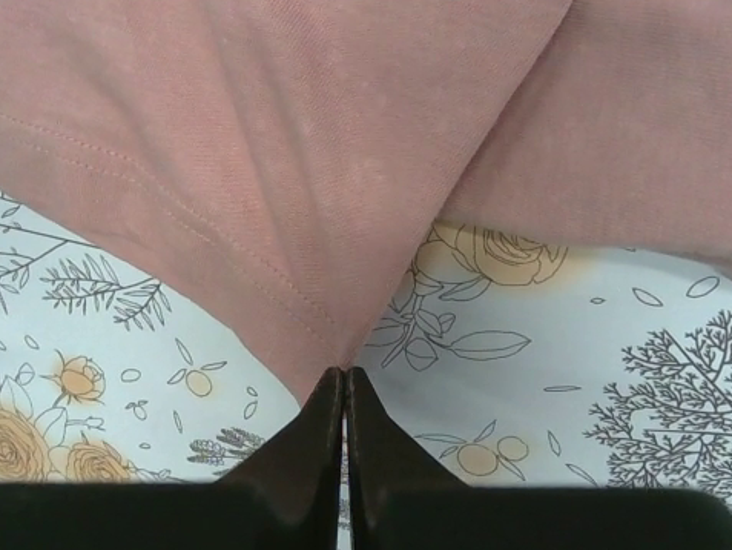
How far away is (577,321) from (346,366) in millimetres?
60

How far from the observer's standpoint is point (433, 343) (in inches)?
6.47

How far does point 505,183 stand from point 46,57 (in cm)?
12.1

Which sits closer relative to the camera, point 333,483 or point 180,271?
point 333,483

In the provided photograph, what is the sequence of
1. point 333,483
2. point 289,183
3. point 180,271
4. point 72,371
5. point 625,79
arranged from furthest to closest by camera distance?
point 72,371 → point 180,271 → point 289,183 → point 625,79 → point 333,483

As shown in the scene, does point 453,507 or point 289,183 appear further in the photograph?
point 289,183

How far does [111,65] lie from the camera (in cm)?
15.1

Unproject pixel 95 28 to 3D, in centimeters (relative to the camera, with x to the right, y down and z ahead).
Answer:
(-6.7, -6.1, 14.8)

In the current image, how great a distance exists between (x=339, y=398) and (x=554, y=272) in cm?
6.5

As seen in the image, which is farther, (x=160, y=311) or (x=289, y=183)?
(x=160, y=311)

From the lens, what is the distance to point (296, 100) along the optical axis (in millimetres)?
137

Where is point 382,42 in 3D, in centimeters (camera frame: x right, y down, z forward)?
(0.3, -4.9, 12.8)

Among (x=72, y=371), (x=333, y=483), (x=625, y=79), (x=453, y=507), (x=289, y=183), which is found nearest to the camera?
(x=453, y=507)

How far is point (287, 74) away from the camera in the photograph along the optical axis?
0.135m

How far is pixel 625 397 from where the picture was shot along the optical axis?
0.155 m

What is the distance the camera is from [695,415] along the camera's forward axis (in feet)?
0.497

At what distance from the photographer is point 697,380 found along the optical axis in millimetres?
149

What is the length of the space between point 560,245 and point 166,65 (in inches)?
4.04

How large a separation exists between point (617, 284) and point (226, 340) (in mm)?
111

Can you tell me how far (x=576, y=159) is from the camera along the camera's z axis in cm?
12.8

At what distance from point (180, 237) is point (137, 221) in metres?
0.014

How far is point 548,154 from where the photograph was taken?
13.0 centimetres

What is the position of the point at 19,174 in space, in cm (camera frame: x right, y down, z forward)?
(-10.1, -2.9, 17.3)
